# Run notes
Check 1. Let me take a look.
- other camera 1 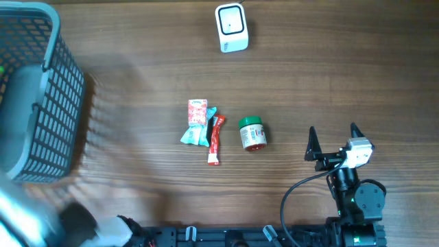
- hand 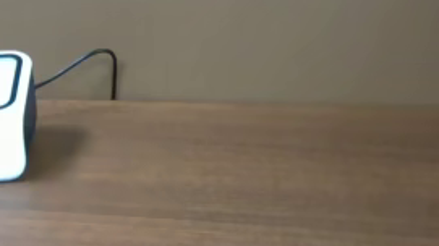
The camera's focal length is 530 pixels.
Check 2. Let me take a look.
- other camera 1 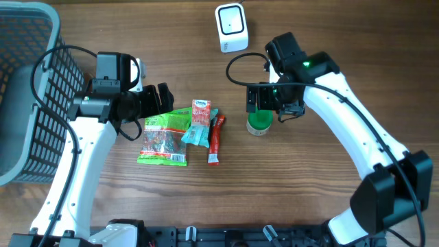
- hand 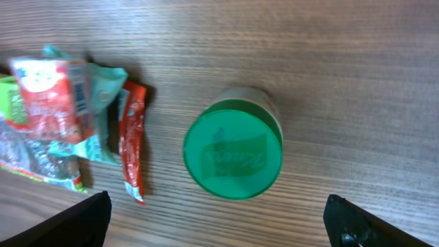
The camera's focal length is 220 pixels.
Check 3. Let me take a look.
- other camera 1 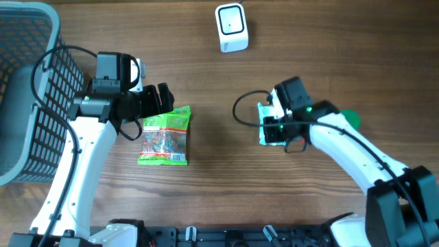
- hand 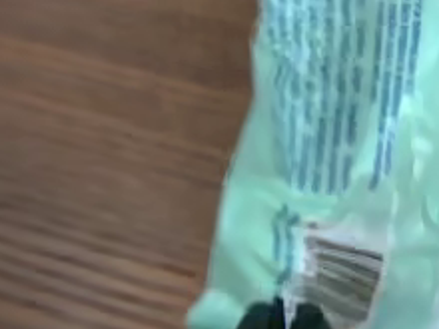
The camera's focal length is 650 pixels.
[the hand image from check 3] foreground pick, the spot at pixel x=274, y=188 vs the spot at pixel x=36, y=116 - the spot at pixel x=274, y=188
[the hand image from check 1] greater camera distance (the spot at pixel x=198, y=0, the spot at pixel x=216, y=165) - the spot at pixel x=198, y=0
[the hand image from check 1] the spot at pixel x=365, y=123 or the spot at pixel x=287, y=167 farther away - the spot at pixel x=365, y=123
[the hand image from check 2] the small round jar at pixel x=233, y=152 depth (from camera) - 144 millimetres
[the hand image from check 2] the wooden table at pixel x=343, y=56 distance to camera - 183 millimetres
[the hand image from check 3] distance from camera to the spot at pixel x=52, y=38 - 147 millimetres
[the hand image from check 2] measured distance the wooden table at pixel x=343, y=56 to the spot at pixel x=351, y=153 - 90 millimetres
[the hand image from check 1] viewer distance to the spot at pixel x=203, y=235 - 409 millimetres
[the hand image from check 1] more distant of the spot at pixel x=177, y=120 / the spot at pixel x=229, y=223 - the spot at pixel x=177, y=120
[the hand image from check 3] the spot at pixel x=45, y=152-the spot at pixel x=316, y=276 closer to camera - the spot at pixel x=316, y=276
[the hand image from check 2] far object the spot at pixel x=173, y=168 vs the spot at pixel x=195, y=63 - the spot at pixel x=173, y=168
